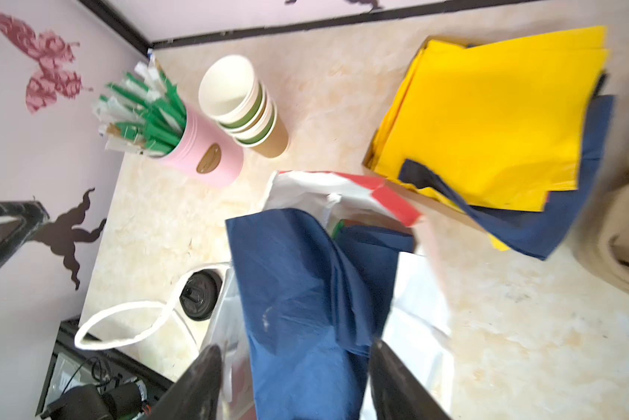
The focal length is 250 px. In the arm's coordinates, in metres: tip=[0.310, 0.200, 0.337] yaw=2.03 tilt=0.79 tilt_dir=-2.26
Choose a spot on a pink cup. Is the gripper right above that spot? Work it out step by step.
Pink cup: pixel (206, 154)
Going straight down, the gripper lands at: (342, 316)
Gap right in the image ≈ -0.244 m
Gap up in the image ≈ 0.217 m
Image right, in the arm's axes = (cos(yaw), sin(yaw)) = (cos(2.03), sin(2.03)) = (-0.443, 0.896)
Image up, in the arm's axes = (-sin(yaw), cos(yaw)) = (-0.896, -0.443)
Move = gap right * image right + gap up * image up = -0.244 * (-0.443, 0.896) + 0.217 * (-0.896, -0.443) = (-0.086, -0.315) m
Target = tip + move = (0.310, 0.200) + (-0.086, -0.315) = (0.224, -0.115) m
Distance to move = sqrt((-0.086)^2 + (-0.315)^2) = 0.327 m
Lined up (within 0.02 m)? 0.327 >= 0.02, so no
